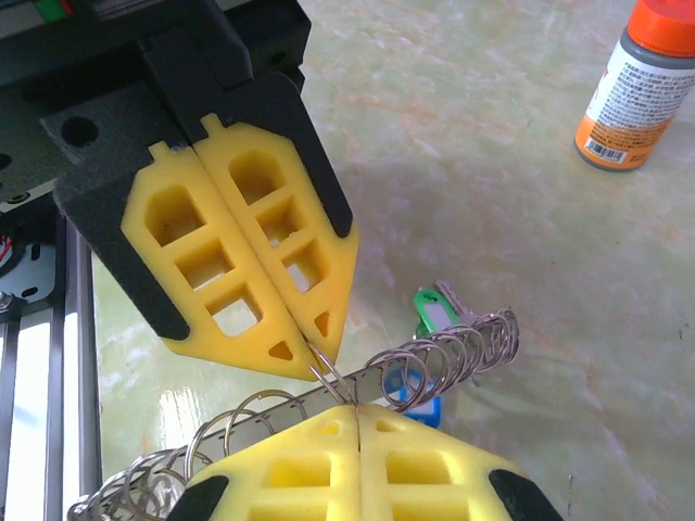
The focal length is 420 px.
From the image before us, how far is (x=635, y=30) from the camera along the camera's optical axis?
24.6cm

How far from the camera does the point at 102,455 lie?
0.759 feet

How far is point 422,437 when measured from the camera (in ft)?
0.243

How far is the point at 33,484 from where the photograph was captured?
0.228 m

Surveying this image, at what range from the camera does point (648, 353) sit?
0.238 metres

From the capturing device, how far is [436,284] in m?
0.271

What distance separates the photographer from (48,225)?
0.319 m

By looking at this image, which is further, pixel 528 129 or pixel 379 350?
pixel 528 129

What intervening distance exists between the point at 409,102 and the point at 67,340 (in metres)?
0.321

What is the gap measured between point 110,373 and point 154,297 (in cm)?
21.0

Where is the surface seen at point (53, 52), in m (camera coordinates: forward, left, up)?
(0.079, 0.056, 0.039)

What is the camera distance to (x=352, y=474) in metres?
0.064

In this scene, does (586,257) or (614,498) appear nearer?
(614,498)

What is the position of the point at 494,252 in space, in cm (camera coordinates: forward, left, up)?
(28.3, -9.6, 0.6)

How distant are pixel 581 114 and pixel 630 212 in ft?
0.344

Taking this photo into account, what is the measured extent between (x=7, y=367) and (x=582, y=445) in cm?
34.3

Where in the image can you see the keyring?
(434, 364)

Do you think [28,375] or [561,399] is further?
[28,375]
